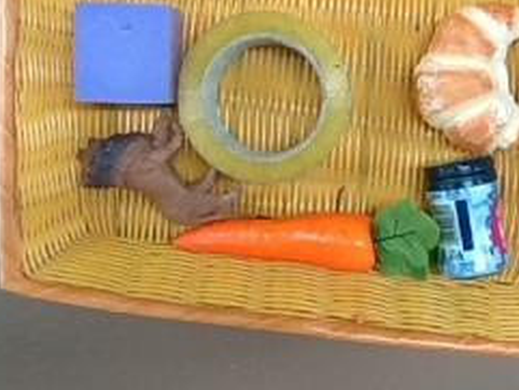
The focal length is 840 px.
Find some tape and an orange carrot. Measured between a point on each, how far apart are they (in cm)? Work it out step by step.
Tape: at (237, 35), depth: about 53.3 cm
Orange carrot: at (319, 240), depth: about 56.6 cm
Difference in the image plane: about 14.1 cm
Depth difference = 56.6 - 53.3 = 3.3 cm
Total distance = sqrt(difference in the image plane^2 + depth difference^2) = sqrt(14.1^2 + 3.3^2) = 14.5 cm
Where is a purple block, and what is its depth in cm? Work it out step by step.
Pixel: (128, 46)
Edge pixels: (74, 53), (181, 53)
Size in pixels = 181 - 74 = 107 px
Physical size: about 6.6 cm
Distance from the camera = focal length * physical size / size in pixels = 840 * 6.6 / 107 = 51.8 cm
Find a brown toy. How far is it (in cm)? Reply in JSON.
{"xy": [123, 160], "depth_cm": 56.1}
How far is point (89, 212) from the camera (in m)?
0.589
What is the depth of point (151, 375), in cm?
61.3
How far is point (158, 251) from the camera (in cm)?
58.3
